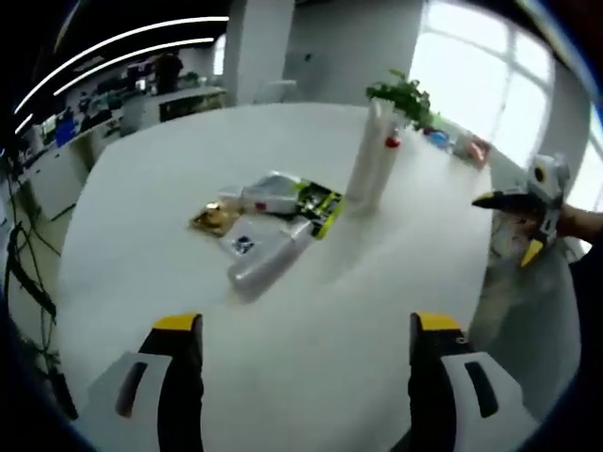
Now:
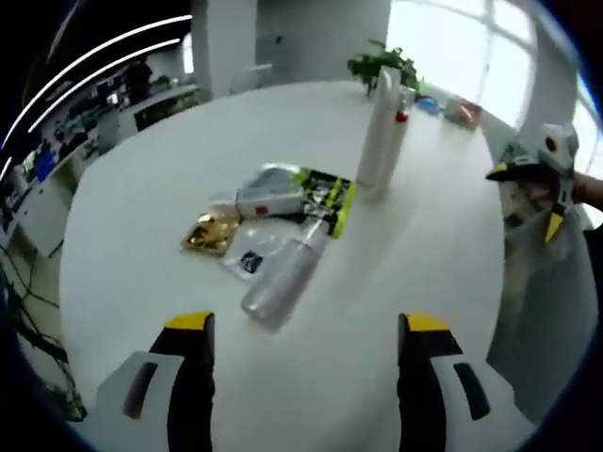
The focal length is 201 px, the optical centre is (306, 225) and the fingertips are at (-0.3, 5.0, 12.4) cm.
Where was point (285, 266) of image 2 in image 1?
[269, 250]
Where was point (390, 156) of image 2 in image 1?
[379, 177]
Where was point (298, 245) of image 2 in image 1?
[285, 239]
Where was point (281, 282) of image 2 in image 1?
[263, 262]
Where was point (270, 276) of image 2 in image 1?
[256, 255]
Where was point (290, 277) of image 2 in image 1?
[272, 259]
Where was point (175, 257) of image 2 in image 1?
[180, 233]
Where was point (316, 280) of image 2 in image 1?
[295, 268]
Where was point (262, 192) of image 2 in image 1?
[264, 192]
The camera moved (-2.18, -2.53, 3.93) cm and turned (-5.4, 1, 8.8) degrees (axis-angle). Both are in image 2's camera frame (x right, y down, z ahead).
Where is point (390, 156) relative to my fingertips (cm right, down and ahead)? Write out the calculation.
Match in image 1: (379, 177)
Lens distortion: too large to triangulate
Depth ≈ 25.7 cm
Right of the camera ≈ 12.0 cm
Down from the camera ≈ -9.8 cm
Offset = (right, down, depth) - fingertips = (12.0, -9.8, 25.7) - (-0.3, 5.0, 12.4) = (12.3, -14.8, 13.3) cm
Would the fingertips close on that exact spot? no
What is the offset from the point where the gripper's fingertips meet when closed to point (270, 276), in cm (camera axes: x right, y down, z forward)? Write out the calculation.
Match in image 1: (256, 255)
Lens distortion: small
With the camera's turn undone = (256, 255) rotated by (5.4, -1, -8.8) degrees = (257, 243)
Parallax in y = 243 - 276 = -33 px
Pixels from centre = 243 - 225 = 18 px
Depth = (focal length × move down - pixels from centre × move ahead) / parallax = (201 × (-2.53) - 18 × 3.93) / (-33) = (-508.53 - 70.74) / (-33) = -579.27 / (-33) = 17.6 cm
Right of the camera = (x - centre x) × depth / focal length = (270 - 306) × 17.6 / 201 = -3.2 cm
Down from the camera = (y - centre y) × depth / focal length = (276 - 225) × 17.6 / 201 = 4.5 cm
Offset = (right, down, depth) - fingertips = (-3.2, 4.5, 17.6) - (-0.3, 5.0, 12.4) = (-2.9, -0.5, 5.2) cm
Would the fingertips close on that exact spot? no
